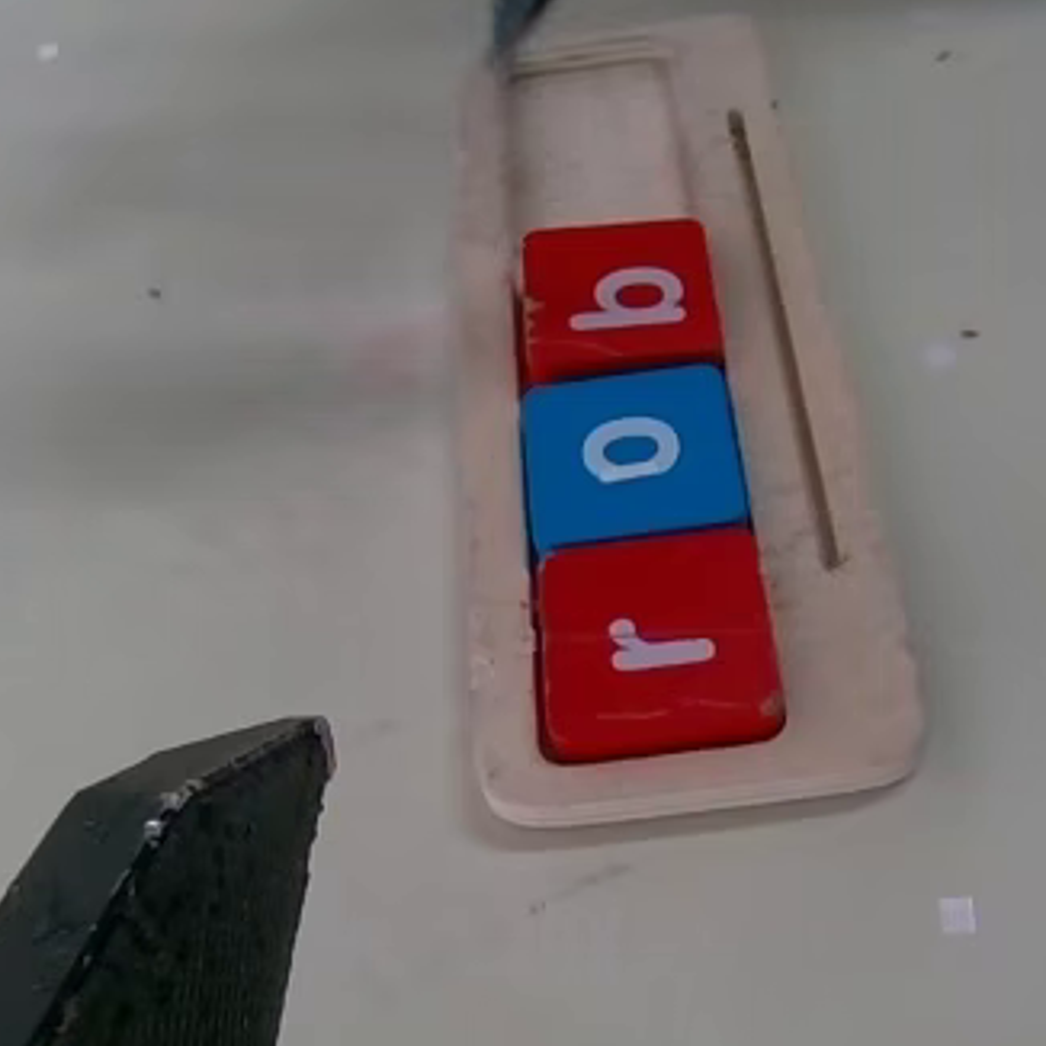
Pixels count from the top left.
If this photo were rotated 180 degrees, which would then sit nearer the bottom edge, the red block near <617, 296> or the blue block near <630, 454>?
(A) the red block (B) the blue block
A
If someone subtracted the length of the blue block near <630, 454> from the length of the wooden tray near <652, 120> and got a positive number, did they make an error?
(A) yes (B) no
B
